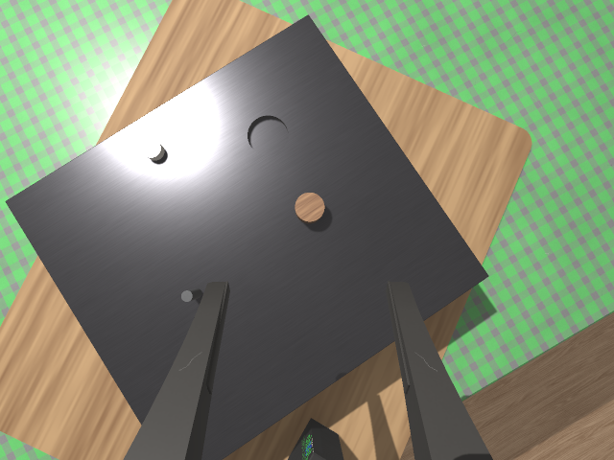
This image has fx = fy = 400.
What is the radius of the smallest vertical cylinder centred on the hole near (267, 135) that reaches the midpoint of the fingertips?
9 cm.
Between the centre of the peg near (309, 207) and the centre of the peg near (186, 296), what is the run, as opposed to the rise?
8 cm.
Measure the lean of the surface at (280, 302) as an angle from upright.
90 degrees.
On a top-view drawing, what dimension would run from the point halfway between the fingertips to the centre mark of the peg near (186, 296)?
6 cm.
